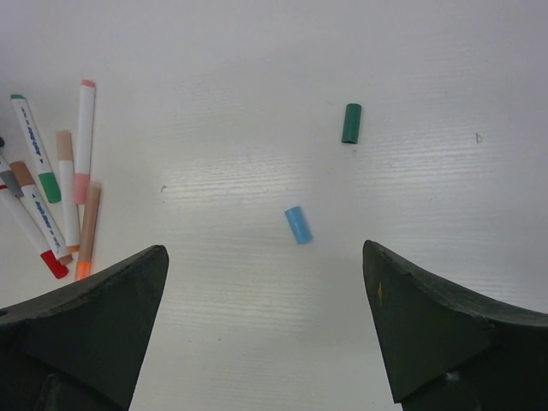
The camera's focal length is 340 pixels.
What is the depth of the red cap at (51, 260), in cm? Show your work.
Physical span ≈ 3.1 cm
Endpoints: (45, 252), (63, 276)
Apparent span = √((63 − 45)² + (276 − 252)²) = 30 px
Distance = focal length × physical span / apparent span = 340 × 3.1 / 30 = 35.1 cm
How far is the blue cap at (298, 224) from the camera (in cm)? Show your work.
Physical span ≈ 3.1 cm
Endpoints: (292, 208), (305, 242)
Apparent span = √((305 − 292)² + (242 − 208)²) = 36 px
Distance = focal length × physical span / apparent span = 340 × 3.1 / 36 = 29.3 cm
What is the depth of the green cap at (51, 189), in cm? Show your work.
Physical span ≈ 3.2 cm
Endpoints: (45, 173), (56, 201)
Apparent span = √((56 − 45)² + (201 − 173)²) = 30 px
Distance = focal length × physical span / apparent span = 340 × 3.2 / 30 = 36.3 cm
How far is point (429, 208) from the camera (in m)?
0.26
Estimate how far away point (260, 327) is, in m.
0.30
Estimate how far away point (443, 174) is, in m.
0.26
